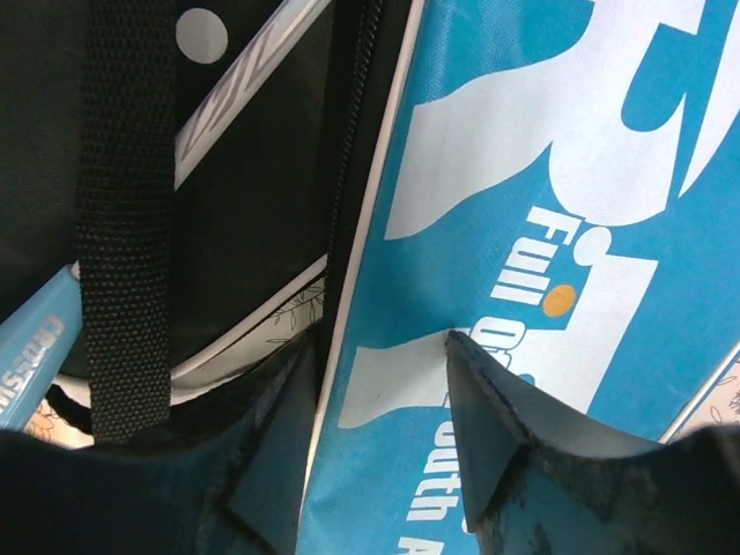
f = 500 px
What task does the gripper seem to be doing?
Reaching for or grasping a bag
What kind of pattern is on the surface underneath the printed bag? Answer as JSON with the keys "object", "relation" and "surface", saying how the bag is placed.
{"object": "printed bag", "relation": "on", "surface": "light surface with a leafy pattern"}
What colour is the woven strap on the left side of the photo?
Black
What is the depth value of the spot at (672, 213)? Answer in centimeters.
roughly 14.1cm
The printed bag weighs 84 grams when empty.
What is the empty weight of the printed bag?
84 grams
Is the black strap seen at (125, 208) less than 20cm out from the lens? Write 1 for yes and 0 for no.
1
